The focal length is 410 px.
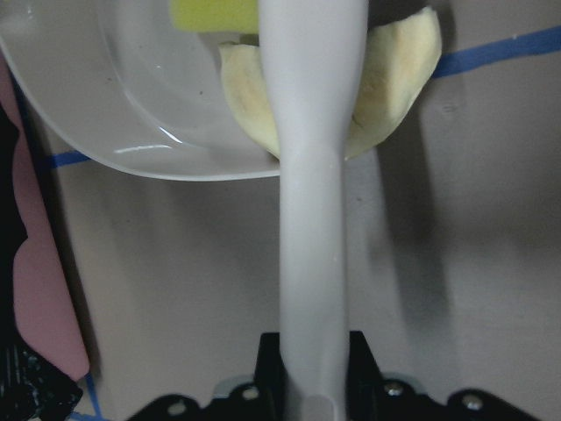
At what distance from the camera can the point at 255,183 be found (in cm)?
24.7

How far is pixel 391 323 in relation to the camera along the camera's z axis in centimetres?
22.6

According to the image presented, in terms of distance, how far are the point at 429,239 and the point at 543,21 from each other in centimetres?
10.7

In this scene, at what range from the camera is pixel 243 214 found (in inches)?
10.05

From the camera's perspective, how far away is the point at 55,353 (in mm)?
326

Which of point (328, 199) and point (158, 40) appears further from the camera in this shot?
point (158, 40)

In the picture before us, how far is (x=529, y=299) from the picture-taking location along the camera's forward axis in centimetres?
19.3

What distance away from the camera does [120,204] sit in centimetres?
30.2

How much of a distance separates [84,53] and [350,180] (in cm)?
17.7

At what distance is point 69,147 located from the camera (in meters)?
0.315

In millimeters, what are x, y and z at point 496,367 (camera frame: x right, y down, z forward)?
(109, 79, 205)

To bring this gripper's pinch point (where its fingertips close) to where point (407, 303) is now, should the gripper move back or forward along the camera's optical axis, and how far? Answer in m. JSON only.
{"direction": "forward", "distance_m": 0.059}

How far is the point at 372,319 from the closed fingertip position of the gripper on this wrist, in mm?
80

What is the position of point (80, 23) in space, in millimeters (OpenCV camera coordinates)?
(-122, -114, 246)

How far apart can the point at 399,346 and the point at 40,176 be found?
0.307m

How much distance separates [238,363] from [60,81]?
208 mm

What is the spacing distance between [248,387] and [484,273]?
0.456ft

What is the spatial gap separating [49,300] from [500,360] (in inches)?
12.79

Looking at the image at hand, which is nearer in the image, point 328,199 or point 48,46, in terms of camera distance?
point 328,199

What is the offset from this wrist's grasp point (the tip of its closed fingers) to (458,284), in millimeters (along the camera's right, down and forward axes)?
(77, -21, 46)

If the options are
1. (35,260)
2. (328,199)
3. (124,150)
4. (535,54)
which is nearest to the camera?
(328,199)

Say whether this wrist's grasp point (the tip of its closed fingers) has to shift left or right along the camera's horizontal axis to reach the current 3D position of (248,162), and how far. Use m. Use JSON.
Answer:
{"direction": "left", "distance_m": 0.029}

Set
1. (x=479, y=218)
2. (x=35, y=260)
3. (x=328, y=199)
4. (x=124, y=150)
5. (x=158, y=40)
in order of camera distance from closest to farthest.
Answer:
(x=328, y=199)
(x=479, y=218)
(x=124, y=150)
(x=158, y=40)
(x=35, y=260)

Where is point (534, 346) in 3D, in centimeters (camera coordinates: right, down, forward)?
(12.2, 6.5, 19.6)

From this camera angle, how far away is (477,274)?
20.1 centimetres

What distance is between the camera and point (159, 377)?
1.053 feet

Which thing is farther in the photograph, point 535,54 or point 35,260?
point 35,260
